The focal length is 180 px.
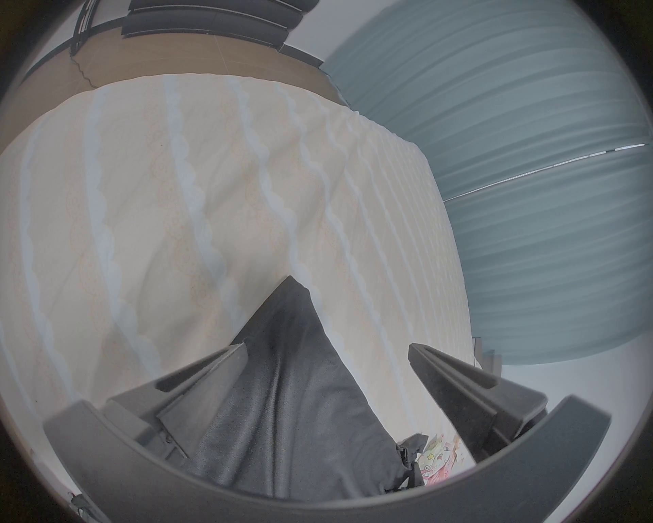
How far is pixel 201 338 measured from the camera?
0.334ft

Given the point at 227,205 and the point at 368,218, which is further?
the point at 368,218

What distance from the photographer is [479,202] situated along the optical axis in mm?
929

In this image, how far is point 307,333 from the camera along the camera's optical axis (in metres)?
0.154

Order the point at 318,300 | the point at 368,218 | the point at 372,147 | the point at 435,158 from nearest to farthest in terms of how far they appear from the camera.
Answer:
the point at 318,300, the point at 368,218, the point at 372,147, the point at 435,158

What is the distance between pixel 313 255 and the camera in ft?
0.601

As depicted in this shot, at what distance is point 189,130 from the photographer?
110 millimetres

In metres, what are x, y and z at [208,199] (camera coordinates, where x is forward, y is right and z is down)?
(0.121, -0.093, -0.049)

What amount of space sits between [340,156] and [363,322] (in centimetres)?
24.7

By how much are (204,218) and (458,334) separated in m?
0.932

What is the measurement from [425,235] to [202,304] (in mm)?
532

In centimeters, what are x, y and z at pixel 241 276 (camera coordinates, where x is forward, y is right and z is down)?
(13.0, -6.6, 1.2)

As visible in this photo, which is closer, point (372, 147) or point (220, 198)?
point (220, 198)

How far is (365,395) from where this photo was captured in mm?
196

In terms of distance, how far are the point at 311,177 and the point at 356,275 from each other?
134 mm

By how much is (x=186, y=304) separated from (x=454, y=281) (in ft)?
2.879

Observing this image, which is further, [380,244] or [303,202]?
[380,244]

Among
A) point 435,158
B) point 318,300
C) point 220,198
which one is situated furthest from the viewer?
point 435,158

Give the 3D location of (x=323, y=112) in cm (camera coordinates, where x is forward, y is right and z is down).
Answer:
(24.8, -0.3, -25.6)

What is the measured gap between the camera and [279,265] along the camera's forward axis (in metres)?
0.154

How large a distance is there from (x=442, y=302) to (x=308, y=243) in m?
0.507

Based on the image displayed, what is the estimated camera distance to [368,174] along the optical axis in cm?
30.0

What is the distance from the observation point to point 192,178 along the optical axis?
113 mm
